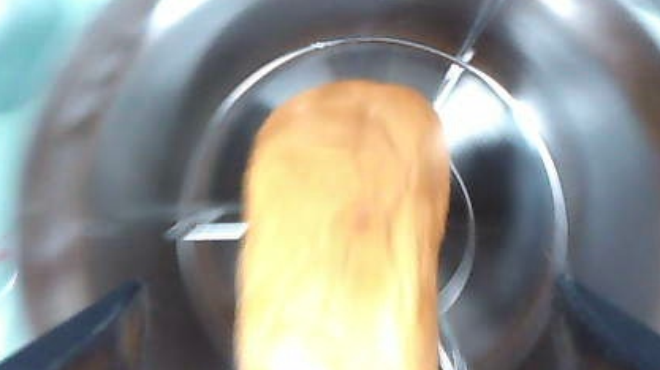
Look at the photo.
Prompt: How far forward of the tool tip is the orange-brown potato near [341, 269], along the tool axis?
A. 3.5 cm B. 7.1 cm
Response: A

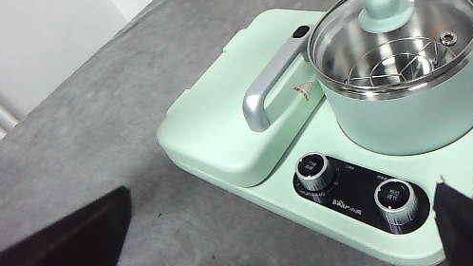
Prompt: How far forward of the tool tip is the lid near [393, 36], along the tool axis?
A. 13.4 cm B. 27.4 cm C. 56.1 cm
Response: B

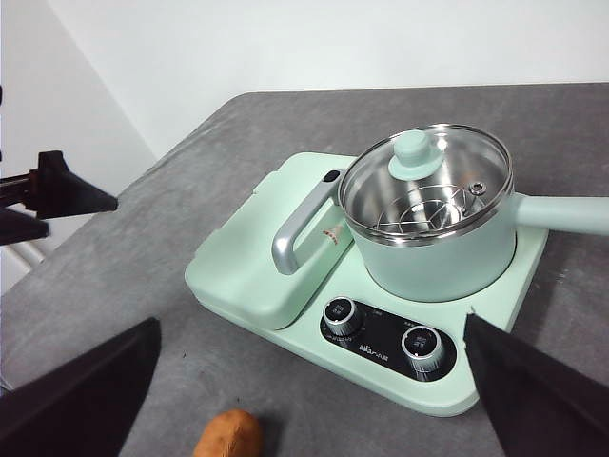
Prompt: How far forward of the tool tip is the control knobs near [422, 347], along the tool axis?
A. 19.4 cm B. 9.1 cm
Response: A

